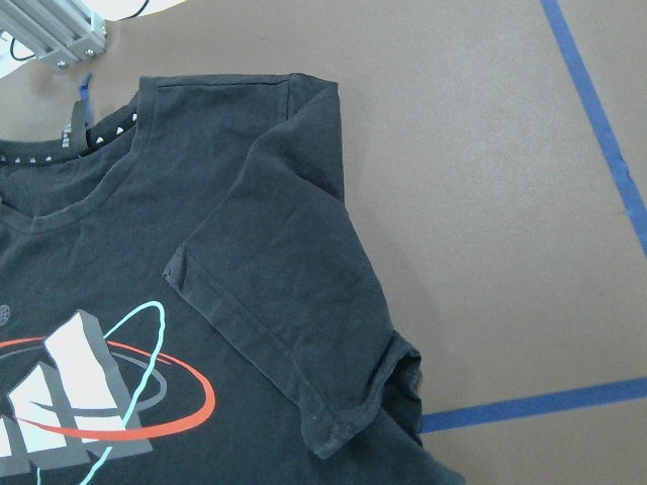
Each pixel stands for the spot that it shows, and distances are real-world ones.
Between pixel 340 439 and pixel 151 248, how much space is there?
8.19 inches

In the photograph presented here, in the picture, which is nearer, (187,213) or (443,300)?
(443,300)

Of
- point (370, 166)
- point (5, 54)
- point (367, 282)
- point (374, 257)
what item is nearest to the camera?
point (367, 282)

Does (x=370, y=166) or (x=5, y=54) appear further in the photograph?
(x=5, y=54)

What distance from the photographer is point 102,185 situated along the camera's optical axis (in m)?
0.391

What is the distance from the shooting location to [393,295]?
300mm

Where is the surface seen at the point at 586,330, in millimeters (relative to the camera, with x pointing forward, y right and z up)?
(262, 147, -51)

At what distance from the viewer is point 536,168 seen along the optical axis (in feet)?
0.978

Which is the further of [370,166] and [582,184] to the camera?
[370,166]

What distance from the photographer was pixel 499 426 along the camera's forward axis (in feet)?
0.855

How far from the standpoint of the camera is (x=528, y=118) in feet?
1.015

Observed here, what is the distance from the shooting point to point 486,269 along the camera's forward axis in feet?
0.945

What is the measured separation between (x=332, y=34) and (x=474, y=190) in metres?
0.180

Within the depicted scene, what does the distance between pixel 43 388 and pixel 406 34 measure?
15.33 inches

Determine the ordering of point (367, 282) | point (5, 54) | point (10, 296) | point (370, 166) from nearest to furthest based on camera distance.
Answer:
1. point (367, 282)
2. point (370, 166)
3. point (10, 296)
4. point (5, 54)

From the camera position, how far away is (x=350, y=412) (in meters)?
0.258

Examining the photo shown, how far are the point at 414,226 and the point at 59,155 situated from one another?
0.330 meters

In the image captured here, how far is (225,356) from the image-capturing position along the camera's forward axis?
32.1cm

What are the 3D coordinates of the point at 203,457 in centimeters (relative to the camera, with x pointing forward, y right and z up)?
(30.4, -7.9, -14.1)

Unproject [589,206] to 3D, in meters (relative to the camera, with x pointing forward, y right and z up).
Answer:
(0.281, 0.160, 0.021)

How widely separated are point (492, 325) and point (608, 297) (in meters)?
0.065

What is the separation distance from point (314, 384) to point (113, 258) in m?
0.203

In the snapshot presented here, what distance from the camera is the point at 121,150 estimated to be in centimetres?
40.3
